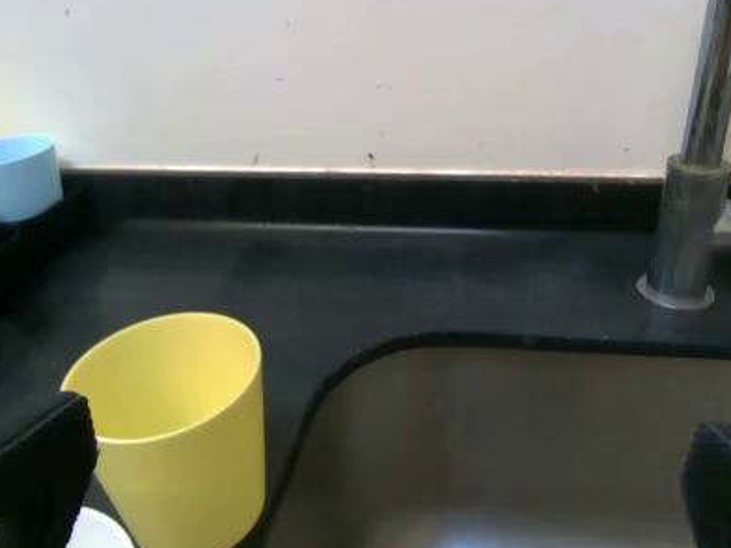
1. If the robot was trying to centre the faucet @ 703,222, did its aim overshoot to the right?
no
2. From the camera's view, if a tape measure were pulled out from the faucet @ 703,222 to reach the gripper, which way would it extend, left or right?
left
